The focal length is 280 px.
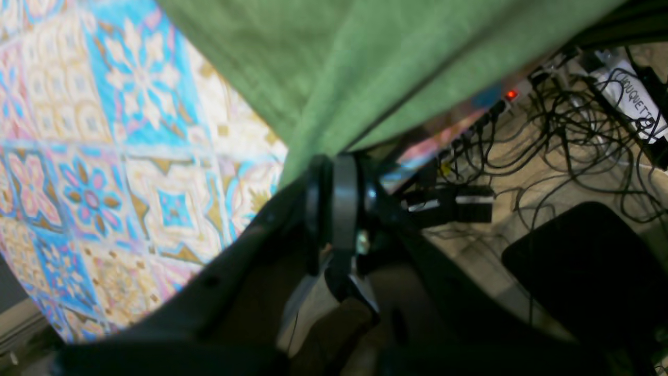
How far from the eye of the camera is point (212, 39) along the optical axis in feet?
0.496

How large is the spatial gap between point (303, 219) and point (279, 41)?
0.099 metres

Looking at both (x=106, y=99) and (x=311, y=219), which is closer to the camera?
(x=311, y=219)

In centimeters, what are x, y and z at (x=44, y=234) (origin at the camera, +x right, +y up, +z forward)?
(-29.4, -4.3, 27.8)

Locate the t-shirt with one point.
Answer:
[323,62]

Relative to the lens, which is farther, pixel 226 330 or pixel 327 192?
pixel 327 192

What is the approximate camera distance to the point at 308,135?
130 mm

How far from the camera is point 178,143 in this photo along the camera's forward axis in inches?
7.17

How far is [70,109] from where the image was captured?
0.683 ft

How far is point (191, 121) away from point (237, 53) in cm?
5.3

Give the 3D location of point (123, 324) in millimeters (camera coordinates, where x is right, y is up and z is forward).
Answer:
(-214, -133, 280)

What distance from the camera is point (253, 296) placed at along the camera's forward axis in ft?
0.218

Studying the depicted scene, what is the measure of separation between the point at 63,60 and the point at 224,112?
0.139m

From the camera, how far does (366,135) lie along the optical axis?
4.61 inches

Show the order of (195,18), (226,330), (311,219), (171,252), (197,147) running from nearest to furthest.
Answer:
1. (226,330)
2. (311,219)
3. (195,18)
4. (197,147)
5. (171,252)

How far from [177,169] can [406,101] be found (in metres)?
0.157

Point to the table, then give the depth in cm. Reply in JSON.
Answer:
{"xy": [105, 156], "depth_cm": 21.1}

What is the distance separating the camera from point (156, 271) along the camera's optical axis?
0.234 metres

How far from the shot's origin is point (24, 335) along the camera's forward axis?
186.8cm
